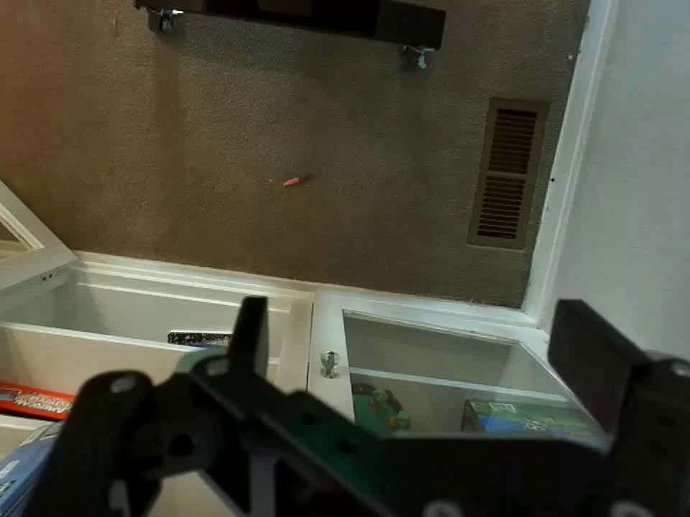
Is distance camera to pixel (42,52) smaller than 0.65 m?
no
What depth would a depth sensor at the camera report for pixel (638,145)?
around 1.027 m
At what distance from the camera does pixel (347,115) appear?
around 1.207 m
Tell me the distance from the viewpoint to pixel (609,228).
around 1.076 m
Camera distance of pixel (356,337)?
around 1.109 m
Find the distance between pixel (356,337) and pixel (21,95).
around 0.927 m
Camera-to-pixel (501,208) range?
around 1.272 m
